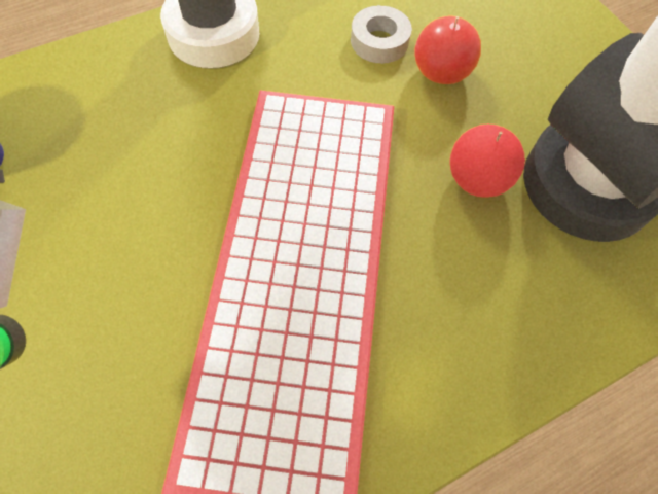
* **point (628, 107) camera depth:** 375 mm.
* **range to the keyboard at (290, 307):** 418 mm.
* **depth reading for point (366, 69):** 548 mm.
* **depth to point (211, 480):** 360 mm.
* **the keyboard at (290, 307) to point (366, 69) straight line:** 271 mm.
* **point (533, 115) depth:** 527 mm.
